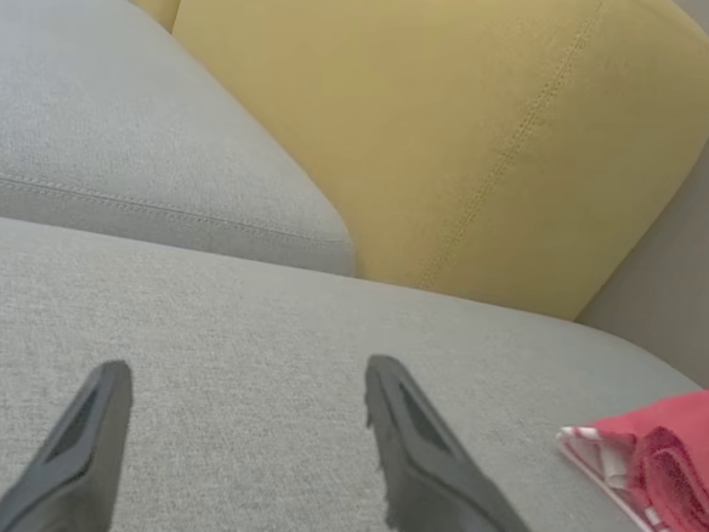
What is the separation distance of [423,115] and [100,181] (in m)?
0.375

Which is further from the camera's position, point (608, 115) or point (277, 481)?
point (608, 115)

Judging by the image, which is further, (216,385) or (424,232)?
(424,232)

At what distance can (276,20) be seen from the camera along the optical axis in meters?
1.024

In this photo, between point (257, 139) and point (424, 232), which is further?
point (257, 139)

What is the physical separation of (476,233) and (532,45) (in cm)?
18.8

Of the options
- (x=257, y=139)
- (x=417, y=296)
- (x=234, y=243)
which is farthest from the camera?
(x=257, y=139)

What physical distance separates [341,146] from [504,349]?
434mm

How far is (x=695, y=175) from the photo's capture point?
811mm

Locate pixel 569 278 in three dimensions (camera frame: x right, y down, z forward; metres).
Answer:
(0.257, 0.018, 0.779)

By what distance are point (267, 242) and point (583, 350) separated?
304 millimetres

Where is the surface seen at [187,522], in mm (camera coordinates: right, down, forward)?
(-55, 86, 185)

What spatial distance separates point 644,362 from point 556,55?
0.312 metres

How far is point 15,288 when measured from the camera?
0.255m

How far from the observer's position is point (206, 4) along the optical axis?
1286 millimetres

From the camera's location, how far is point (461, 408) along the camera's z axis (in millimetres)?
336

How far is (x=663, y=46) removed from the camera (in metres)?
0.658

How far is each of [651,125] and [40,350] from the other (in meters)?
0.658

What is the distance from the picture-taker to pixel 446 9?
72.1 centimetres

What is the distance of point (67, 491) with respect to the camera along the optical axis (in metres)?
0.070

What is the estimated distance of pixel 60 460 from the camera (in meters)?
0.074

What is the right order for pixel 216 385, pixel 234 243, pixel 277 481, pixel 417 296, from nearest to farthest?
1. pixel 277 481
2. pixel 216 385
3. pixel 417 296
4. pixel 234 243

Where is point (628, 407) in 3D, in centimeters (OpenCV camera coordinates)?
(19.9, 10.5, 46.6)
